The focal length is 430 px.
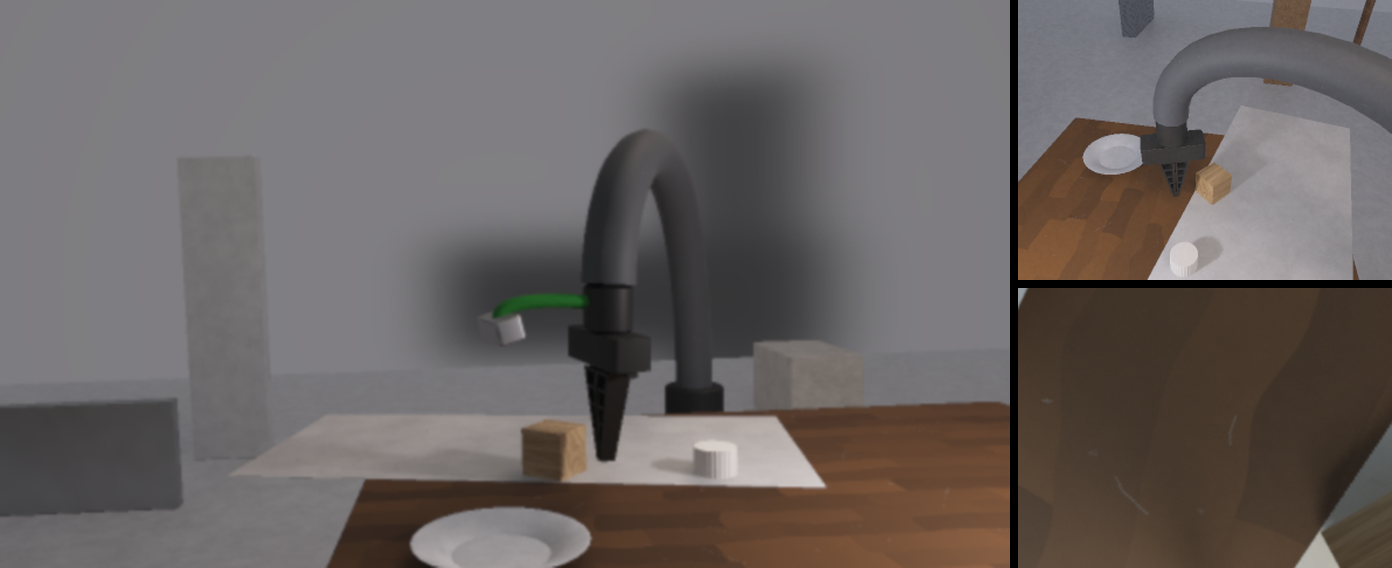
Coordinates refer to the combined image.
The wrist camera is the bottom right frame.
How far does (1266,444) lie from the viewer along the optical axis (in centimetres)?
16.6

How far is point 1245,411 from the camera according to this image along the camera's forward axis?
0.164 m

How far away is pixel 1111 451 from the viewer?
0.168 meters

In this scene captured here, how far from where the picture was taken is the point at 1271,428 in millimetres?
165

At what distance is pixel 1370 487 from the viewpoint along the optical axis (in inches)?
6.59

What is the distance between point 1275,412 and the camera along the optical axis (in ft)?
0.537

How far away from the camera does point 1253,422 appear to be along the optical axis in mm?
165

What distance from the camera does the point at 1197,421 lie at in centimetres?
16.5

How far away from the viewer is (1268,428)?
165 mm
